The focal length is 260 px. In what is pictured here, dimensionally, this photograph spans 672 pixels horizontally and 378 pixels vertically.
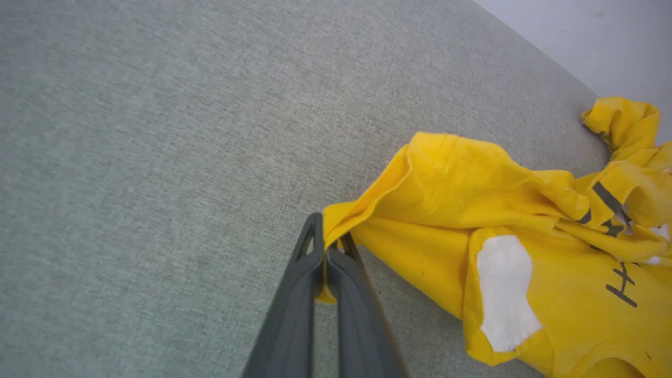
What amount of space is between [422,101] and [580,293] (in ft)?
0.565

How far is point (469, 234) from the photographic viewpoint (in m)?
0.149

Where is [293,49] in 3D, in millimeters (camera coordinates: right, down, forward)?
(-27, -88, 172)

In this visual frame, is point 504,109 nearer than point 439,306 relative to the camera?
No

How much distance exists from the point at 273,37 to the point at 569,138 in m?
0.289

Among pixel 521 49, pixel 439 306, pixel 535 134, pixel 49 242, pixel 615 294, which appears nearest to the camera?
pixel 49 242

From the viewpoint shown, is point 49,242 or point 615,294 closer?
point 49,242

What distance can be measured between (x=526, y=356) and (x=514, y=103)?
0.664ft

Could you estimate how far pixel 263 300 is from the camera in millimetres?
130

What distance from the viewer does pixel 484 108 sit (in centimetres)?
21.4

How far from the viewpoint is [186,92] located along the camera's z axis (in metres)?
0.143

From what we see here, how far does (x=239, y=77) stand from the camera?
6.07 inches

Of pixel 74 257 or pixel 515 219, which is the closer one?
pixel 74 257

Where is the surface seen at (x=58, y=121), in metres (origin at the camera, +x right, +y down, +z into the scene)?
(-0.137, -0.030, 0.123)

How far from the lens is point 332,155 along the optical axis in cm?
15.6

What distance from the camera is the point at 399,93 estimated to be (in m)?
0.187

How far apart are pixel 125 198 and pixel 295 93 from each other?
4.19 inches

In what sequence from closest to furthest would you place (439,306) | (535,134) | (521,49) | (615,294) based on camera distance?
(439,306) → (615,294) → (535,134) → (521,49)

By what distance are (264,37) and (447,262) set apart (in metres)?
0.177

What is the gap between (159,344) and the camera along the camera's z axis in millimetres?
118

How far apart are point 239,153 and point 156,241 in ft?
0.192

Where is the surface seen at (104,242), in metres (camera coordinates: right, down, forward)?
(-0.107, 0.028, 0.118)

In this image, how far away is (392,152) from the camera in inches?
6.64
